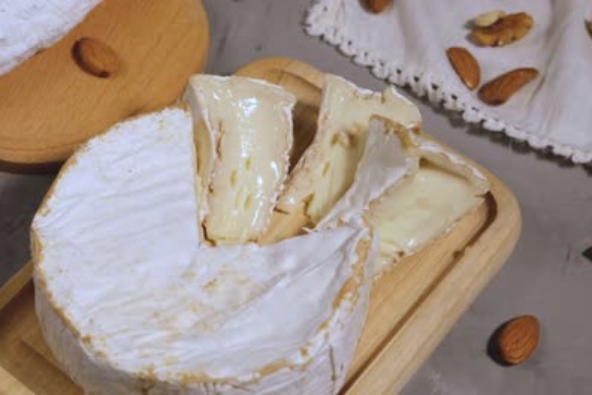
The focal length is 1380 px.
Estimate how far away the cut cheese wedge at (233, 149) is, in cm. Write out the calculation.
Opposite edges: (239, 76), (239, 243)
Actual size ≈ 6.3 cm
Size in pixels = 243 - 76 = 167 px
Distance = focal length × actual size / size in pixels = 1380 × 6.3 / 167 = 52.1 cm
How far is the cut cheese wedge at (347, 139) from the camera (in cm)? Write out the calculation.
Opposite edges: (364, 88), (314, 225)
Actual size ≈ 5.6 cm
Size in pixels = √((364 - 314)² + (225 - 88)²) = 146 px
Distance = focal length × actual size / size in pixels = 1380 × 5.6 / 146 = 52.9 cm
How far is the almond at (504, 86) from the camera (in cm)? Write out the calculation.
Opposite edges: (481, 100), (536, 69)
Actual size ≈ 2.8 cm
Size in pixels = √((536 - 481)² + (100 - 69)²) = 63 px
Distance = focal length × actual size / size in pixels = 1380 × 2.8 / 63 = 61.3 cm
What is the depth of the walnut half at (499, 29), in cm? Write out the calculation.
Opposite edges: (471, 40), (533, 19)
Actual size ≈ 3.0 cm
Size in pixels = √((533 - 471)² + (40 - 19)²) = 65 px
Distance = focal length × actual size / size in pixels = 1380 × 3.0 / 65 = 63.7 cm
